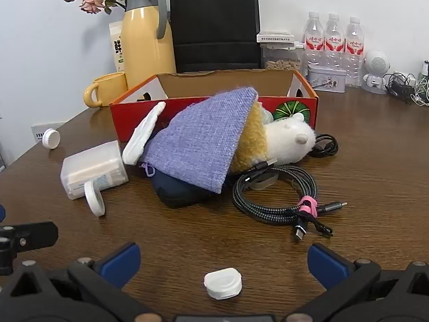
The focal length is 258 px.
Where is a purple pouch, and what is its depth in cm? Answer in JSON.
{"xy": [205, 138], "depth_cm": 24.2}
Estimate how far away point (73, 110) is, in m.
1.016
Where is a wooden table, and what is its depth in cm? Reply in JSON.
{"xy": [397, 183], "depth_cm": 28.3}
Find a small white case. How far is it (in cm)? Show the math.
Location: (224, 283)
Endpoints: (205, 288), (241, 279)
Apparent size = √((241 - 205)² + (288 - 279)²) = 37 px
True size ≈ 2.7 cm
Distance from the camera = focal length × true size / apparent size = 258 × 2.7 / 37 = 18.8 cm
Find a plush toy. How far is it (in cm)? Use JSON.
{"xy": [279, 139], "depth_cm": 28.4}
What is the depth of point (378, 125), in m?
0.444
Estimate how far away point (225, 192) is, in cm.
28.8
